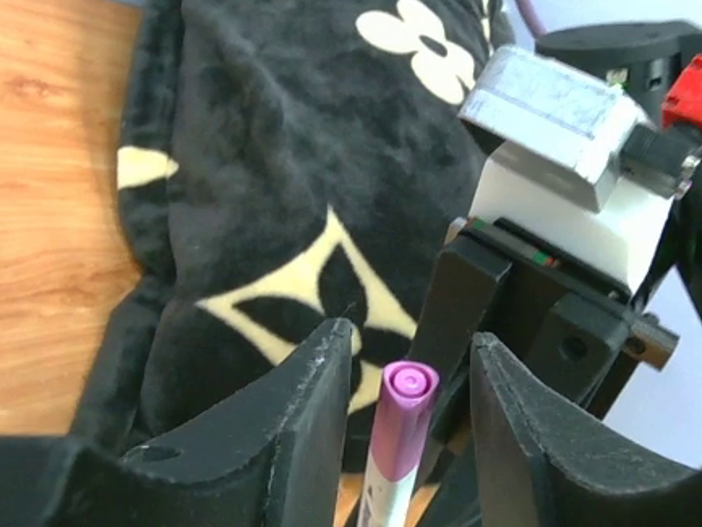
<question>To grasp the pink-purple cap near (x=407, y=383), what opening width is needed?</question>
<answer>1.2cm</answer>
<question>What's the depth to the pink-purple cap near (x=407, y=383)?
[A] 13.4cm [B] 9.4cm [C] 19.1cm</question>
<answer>A</answer>
